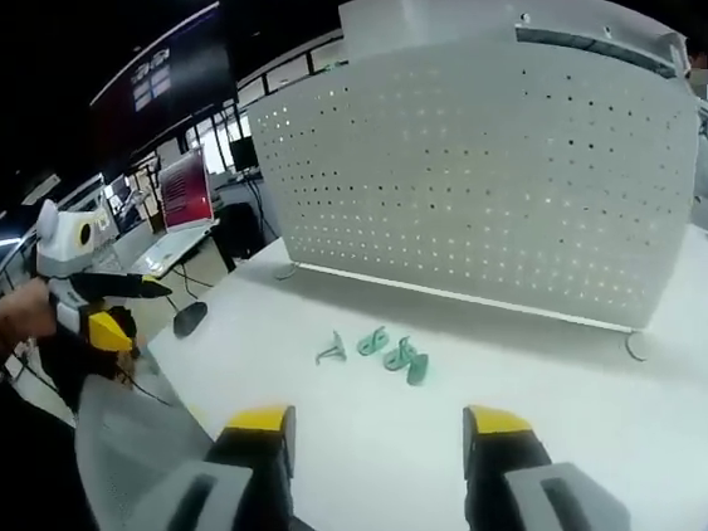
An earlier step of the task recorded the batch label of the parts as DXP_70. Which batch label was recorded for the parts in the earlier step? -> The label was DXP_70.
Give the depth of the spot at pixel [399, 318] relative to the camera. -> Roughly 39.4 centimetres from the viewpoint.
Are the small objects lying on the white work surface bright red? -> No, the small objects on the work surface are green.
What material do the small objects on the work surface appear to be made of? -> They appear to be made of plastic.
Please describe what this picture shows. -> The picture shows a white work surface with several small green objects in front of an upright perforated white panel, with two gripper jaws in the foreground and a hand-held device, a laptop and screens to the left.
